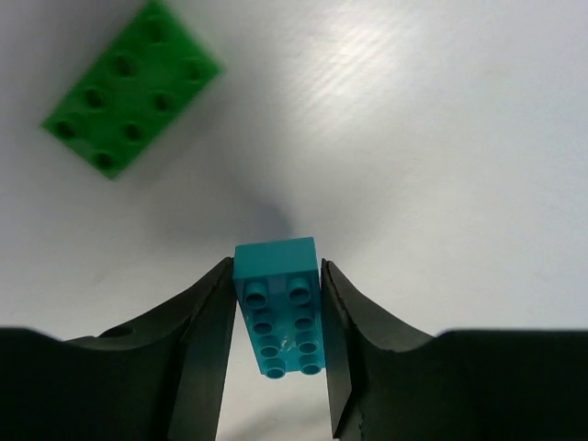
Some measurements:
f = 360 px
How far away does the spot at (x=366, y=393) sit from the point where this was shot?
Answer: 5.8 centimeters.
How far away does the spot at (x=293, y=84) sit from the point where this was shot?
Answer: 13.8 centimeters.
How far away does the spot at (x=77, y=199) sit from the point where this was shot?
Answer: 15.0 centimeters.
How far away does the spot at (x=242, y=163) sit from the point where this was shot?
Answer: 15.2 centimeters.
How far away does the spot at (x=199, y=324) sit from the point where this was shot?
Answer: 8.6 centimeters.
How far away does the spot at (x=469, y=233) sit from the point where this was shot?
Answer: 18.8 centimeters.
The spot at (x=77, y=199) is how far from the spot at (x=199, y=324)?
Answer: 10.0 centimeters.
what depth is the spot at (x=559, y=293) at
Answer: 22.2 centimeters.
